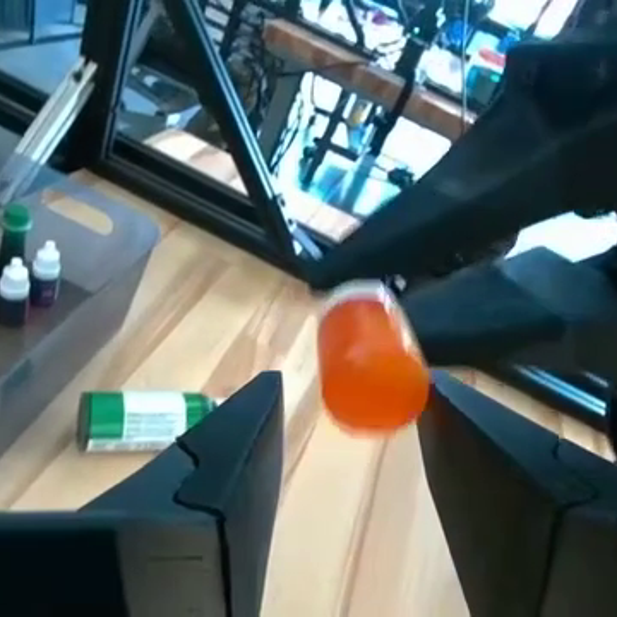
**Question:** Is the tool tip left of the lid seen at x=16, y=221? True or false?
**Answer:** false

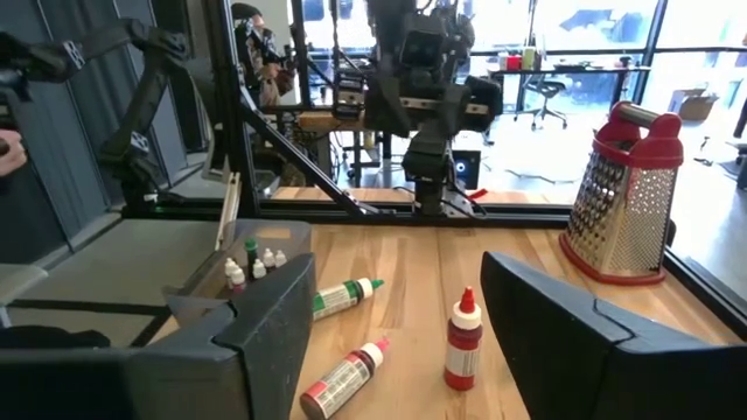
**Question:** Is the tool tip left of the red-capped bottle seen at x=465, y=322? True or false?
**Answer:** true

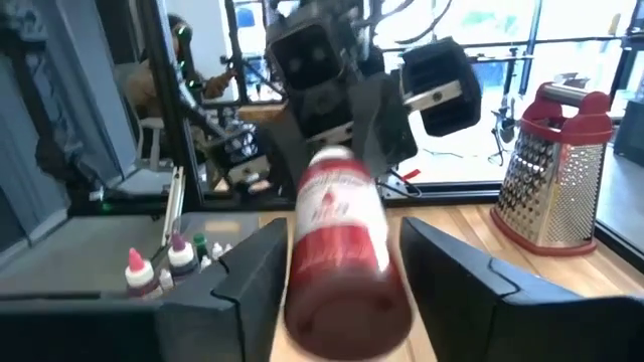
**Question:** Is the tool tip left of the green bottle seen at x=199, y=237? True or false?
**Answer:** false

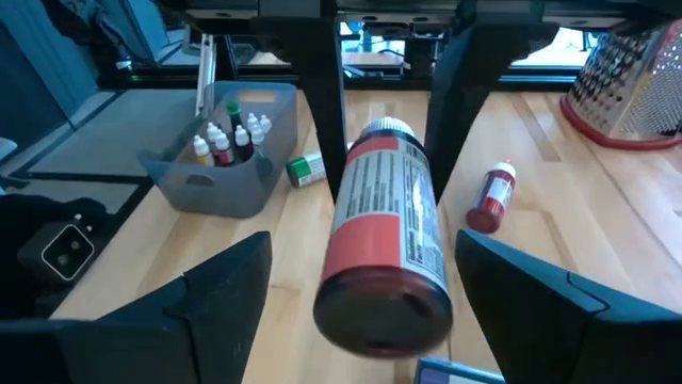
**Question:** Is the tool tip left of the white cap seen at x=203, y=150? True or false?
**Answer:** false

